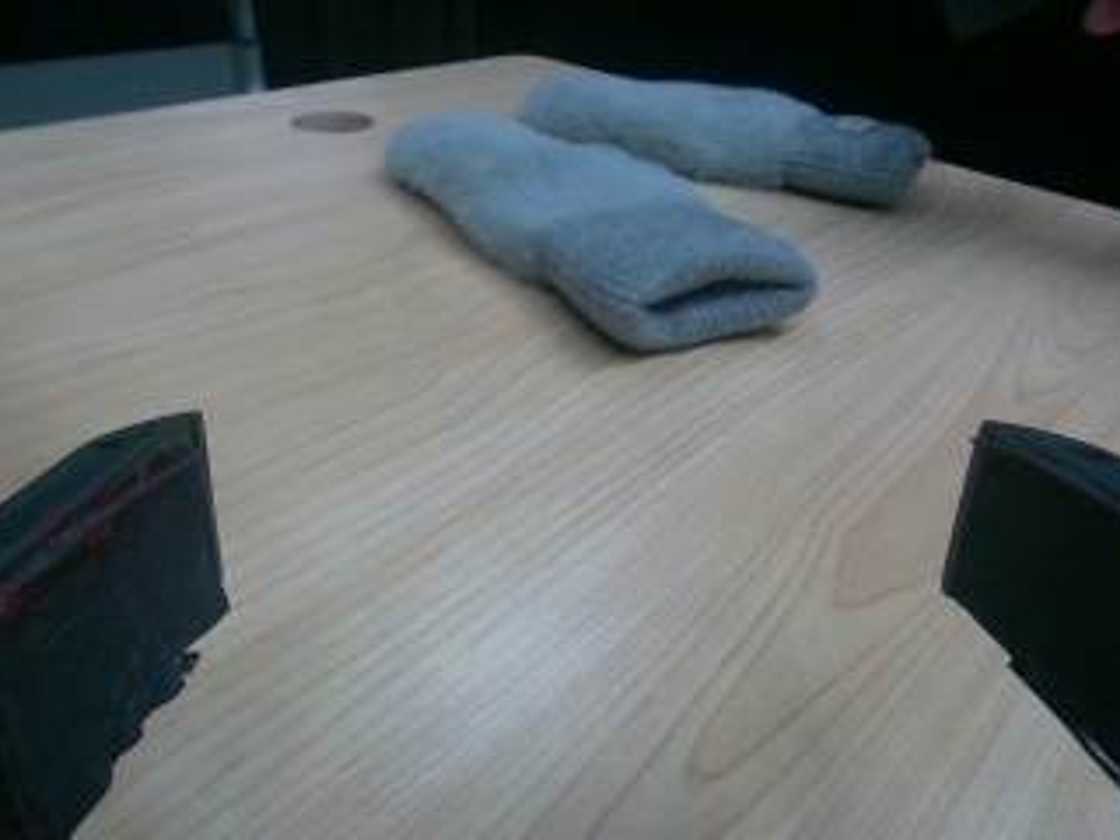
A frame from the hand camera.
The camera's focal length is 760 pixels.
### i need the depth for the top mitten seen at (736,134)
39.3 centimetres

